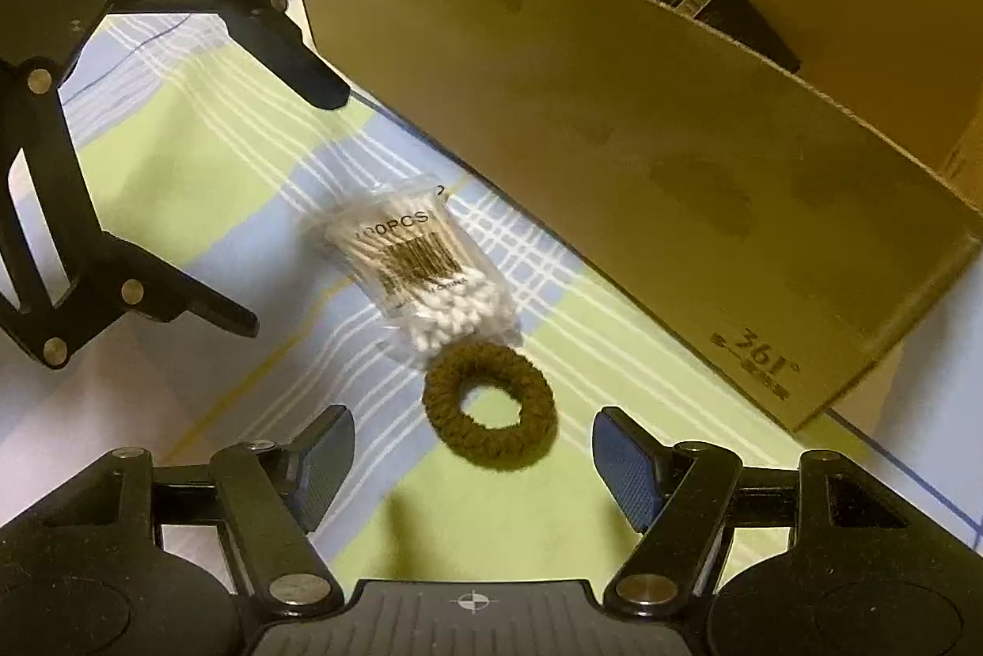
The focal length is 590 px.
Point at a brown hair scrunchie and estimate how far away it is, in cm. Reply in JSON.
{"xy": [467, 364], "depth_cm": 21.8}
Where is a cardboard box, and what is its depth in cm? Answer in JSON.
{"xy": [788, 220], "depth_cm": 14.6}
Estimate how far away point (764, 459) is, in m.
0.197
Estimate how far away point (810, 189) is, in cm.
13.3
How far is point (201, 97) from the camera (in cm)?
32.3
